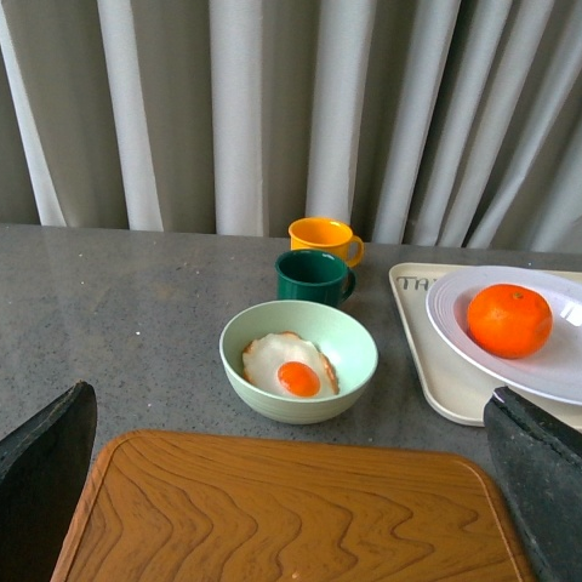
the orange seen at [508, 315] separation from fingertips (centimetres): 41.5
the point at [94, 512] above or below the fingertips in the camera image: below
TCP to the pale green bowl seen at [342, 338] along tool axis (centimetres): 28.4
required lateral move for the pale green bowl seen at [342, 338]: right
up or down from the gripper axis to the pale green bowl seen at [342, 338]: down
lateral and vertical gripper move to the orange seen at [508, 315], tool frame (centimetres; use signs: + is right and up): [23.6, -16.6]
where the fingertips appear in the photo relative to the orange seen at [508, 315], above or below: below
